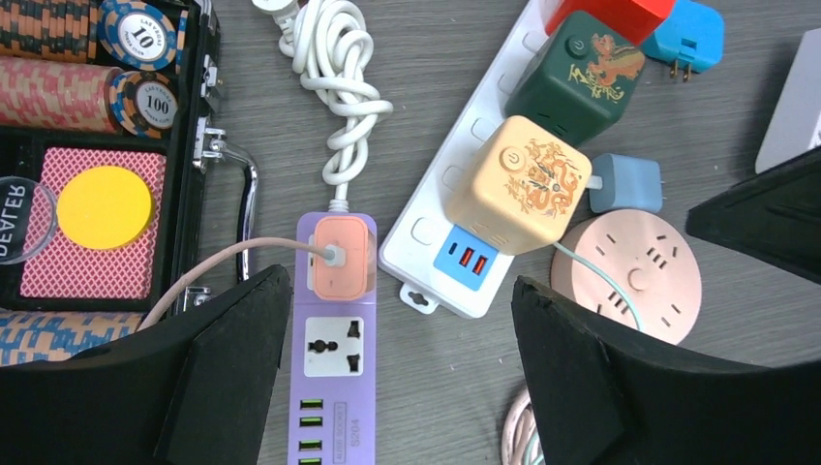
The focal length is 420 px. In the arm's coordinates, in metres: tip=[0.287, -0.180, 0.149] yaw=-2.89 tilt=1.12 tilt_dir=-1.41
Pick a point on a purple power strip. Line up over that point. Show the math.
Purple power strip: pixel (332, 421)
Going straight down, the gripper lands at: (373, 305)
Offset right in the picture ≈ -0.022 m
Offset up in the picture ≈ -0.066 m
Picture right, in the arm's axes = (cos(yaw), sin(yaw)) = (cos(-2.89), sin(-2.89)) = (-0.969, -0.249)
Picture up, in the arm's axes = (-sin(yaw), cos(yaw)) = (0.249, -0.969)
Move = offset right · picture right + offset up · picture up = -0.022 · (-0.969, -0.249) + (-0.066) · (0.249, -0.969) = (0.005, 0.069) m
Target = tip + move = (0.287, -0.180) + (0.005, 0.069) = (0.292, -0.111) m
Distance to move = √(0.005² + 0.069²) = 0.069 m
Already lined up (within 0.02 m)? 0.069 ≥ 0.02, so no
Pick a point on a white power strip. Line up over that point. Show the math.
White power strip: pixel (420, 234)
Going straight down, the gripper lands at: (373, 305)
Offset right in the picture ≈ 0.028 m
Offset up in the picture ≈ 0.044 m
Picture right, in the arm's axes = (cos(yaw), sin(yaw)) = (cos(-2.89), sin(-2.89)) = (-0.969, -0.249)
Picture up, in the arm's axes = (-sin(yaw), cos(yaw)) = (0.249, -0.969)
Move = offset right · picture right + offset up · picture up = 0.028 · (-0.969, -0.249) + 0.044 · (0.249, -0.969) = (-0.016, -0.050) m
Target = tip + move = (0.287, -0.180) + (-0.016, -0.050) = (0.271, -0.230) m
Distance to move = √((-0.016)² + (-0.050)²) = 0.052 m
Already lined up (within 0.02 m)? 0.052 ≥ 0.02, so no
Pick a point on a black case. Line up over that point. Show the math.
Black case: pixel (24, 142)
Going straight down, the gripper lands at: (373, 305)
Offset right in the picture ≈ -0.206 m
Offset up in the picture ≈ 0.092 m
Picture right, in the arm's axes = (cos(yaw), sin(yaw)) = (cos(-2.89), sin(-2.89)) = (-0.969, -0.249)
Picture up, in the arm's axes = (-sin(yaw), cos(yaw)) = (0.249, -0.969)
Move = offset right · picture right + offset up · picture up = -0.206 · (-0.969, -0.249) + 0.092 · (0.249, -0.969) = (0.223, -0.038) m
Target = tip + move = (0.287, -0.180) + (0.223, -0.038) = (0.510, -0.218) m
Distance to move = √(0.223² + (-0.038)²) = 0.226 m
Already lined up (within 0.02 m)? 0.226 ≥ 0.02, so no
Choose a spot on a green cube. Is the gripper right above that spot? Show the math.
Green cube: pixel (577, 84)
Going straight down, the gripper lands at: (373, 305)
Offset right in the picture ≈ 0.107 m
Offset up in the picture ≈ 0.120 m
Picture right, in the arm's axes = (cos(yaw), sin(yaw)) = (cos(-2.89), sin(-2.89)) = (-0.969, -0.249)
Picture up, in the arm's axes = (-sin(yaw), cos(yaw)) = (0.249, -0.969)
Move = offset right · picture right + offset up · picture up = 0.107 · (-0.969, -0.249) + 0.120 · (0.249, -0.969) = (-0.074, -0.143) m
Target = tip + move = (0.287, -0.180) + (-0.074, -0.143) = (0.213, -0.323) m
Distance to move = √((-0.074)² + (-0.143)²) = 0.161 m
Lined up (within 0.02 m)? 0.161 ≥ 0.02, so no
